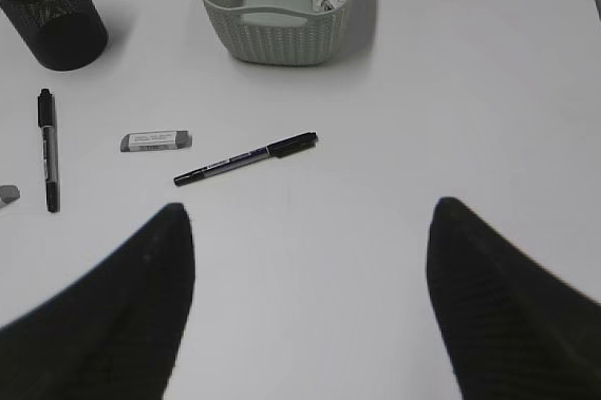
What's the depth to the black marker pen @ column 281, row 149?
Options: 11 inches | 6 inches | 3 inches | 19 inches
19 inches
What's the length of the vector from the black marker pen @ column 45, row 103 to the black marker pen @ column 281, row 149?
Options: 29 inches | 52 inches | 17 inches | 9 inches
9 inches
